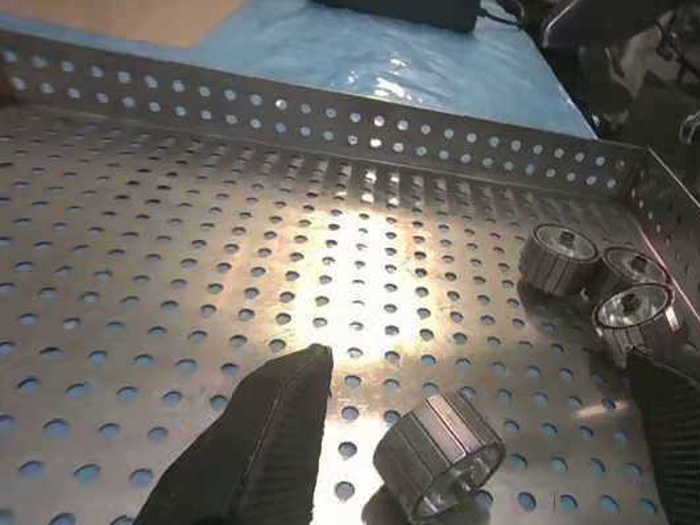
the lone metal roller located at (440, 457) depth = 143 millimeters
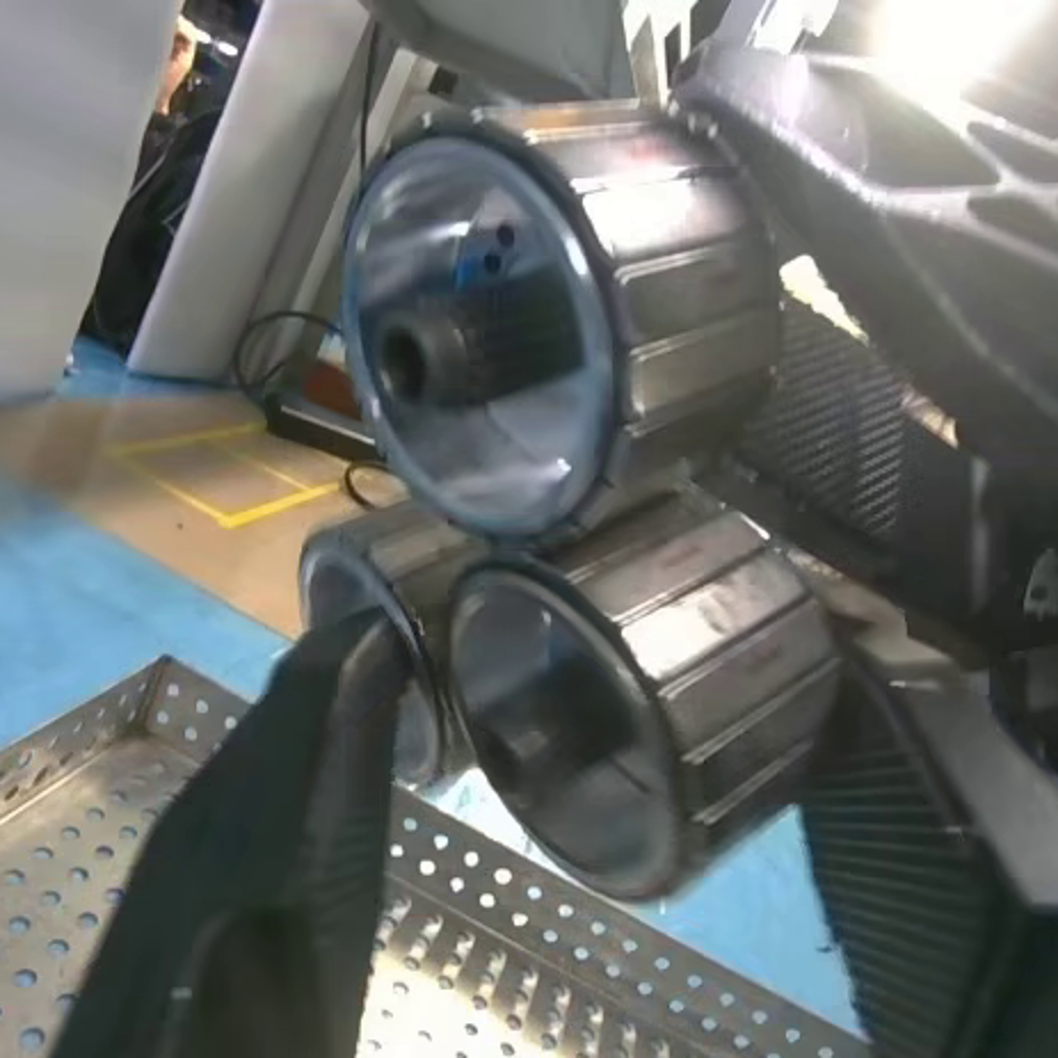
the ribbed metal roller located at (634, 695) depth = 74 millimeters
